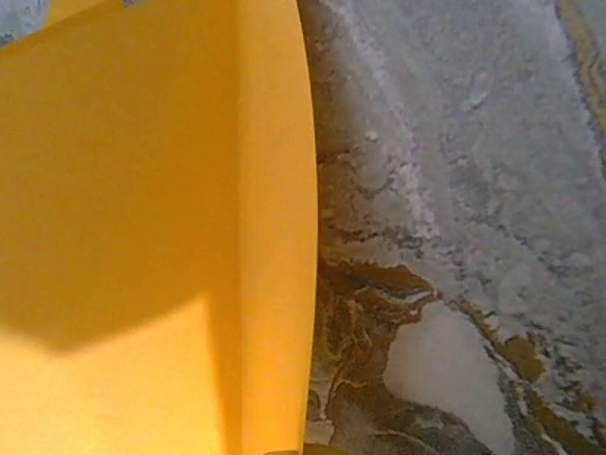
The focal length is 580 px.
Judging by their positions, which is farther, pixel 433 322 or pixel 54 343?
pixel 54 343

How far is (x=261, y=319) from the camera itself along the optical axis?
101 millimetres

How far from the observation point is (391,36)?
0.251ft

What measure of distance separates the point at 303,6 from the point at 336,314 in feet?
0.15

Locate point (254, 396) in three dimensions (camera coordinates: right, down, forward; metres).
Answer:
(-0.009, 0.031, 0.106)

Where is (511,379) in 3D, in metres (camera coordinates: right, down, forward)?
(0.026, 0.019, 0.072)

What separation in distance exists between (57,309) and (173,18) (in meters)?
0.06

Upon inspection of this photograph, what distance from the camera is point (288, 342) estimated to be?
3.82 inches

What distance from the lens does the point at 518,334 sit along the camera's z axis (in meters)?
0.07

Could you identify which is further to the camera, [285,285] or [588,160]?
[285,285]

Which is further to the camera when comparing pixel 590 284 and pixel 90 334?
pixel 90 334

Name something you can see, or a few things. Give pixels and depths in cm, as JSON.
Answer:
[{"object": "paper plane", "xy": [112, 240], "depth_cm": 10.6}]

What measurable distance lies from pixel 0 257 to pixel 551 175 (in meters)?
0.09

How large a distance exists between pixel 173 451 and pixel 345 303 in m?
0.05

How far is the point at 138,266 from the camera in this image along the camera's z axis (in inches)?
4.18

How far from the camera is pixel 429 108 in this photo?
0.244 feet

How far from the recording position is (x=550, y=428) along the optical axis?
69 mm

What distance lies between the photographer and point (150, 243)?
105 millimetres
